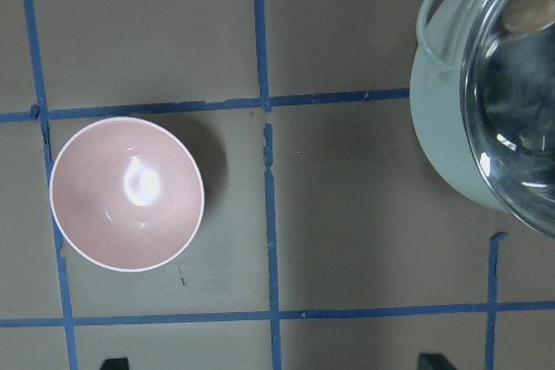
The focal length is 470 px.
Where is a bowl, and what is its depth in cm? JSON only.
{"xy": [126, 186], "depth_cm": 50.9}
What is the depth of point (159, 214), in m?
0.512
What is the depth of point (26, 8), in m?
0.487
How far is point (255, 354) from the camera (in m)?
0.543
